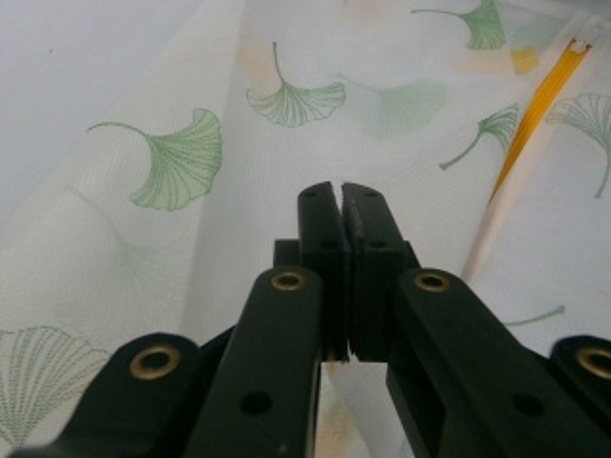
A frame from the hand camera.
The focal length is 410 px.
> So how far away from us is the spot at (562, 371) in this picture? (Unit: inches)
Approximately 2.4 inches.
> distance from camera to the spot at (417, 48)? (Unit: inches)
Approximately 9.7 inches.
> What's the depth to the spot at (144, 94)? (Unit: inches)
Approximately 9.4 inches.
